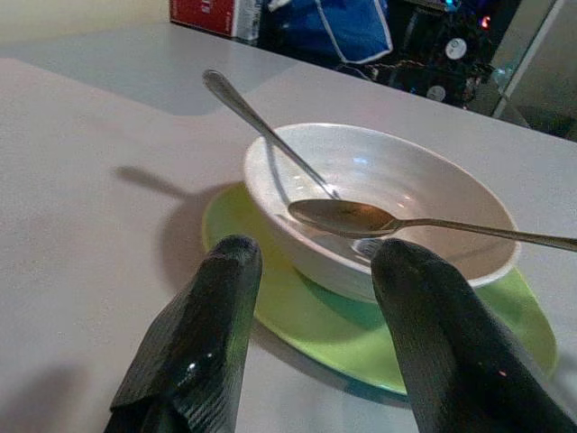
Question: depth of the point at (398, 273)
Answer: 88 mm

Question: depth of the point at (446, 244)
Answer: 242 mm

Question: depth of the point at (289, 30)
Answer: 817 mm

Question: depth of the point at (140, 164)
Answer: 312 mm

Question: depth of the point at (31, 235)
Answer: 225 mm

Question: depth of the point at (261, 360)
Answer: 186 mm

